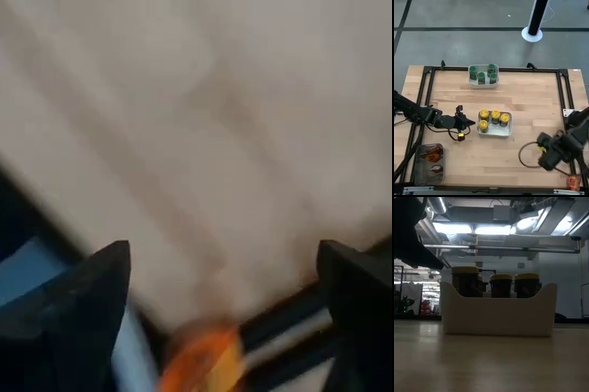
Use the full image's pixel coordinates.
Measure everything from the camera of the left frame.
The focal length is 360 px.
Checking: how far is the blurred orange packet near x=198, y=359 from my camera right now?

Approx. 31.3 centimeters.

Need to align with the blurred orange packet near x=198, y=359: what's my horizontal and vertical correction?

1.1 centimeters left, 19.0 centimeters down.

